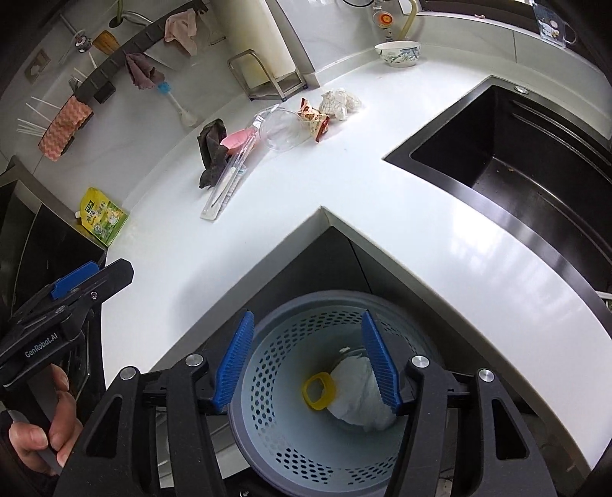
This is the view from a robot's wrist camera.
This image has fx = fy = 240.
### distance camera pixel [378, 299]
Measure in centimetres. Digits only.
25.0

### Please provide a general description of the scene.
The photo shows a kitchen with a curved white countertop, a dark sink on the right, and cloths and utensils hanging from a rack on the wall. Several loose items, including wrappers and crumpled plastic, lie on the counter, and a patterned bowl stands further back. In the foreground, black gripper arms with blue tips extend over a grey perforated bin holding a white wad and a yellow ring-shaped item, while a hand is visible at the left edge.

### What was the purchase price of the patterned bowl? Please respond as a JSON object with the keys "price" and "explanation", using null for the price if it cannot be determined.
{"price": null, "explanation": "The purchase price of the bowl cannot be determined from the photo."}

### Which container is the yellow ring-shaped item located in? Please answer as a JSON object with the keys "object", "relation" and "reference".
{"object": "yellow ring-shaped item", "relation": "in", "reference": "grey perforated bin"}

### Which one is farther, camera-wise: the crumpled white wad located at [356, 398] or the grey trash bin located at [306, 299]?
crumpled white wad

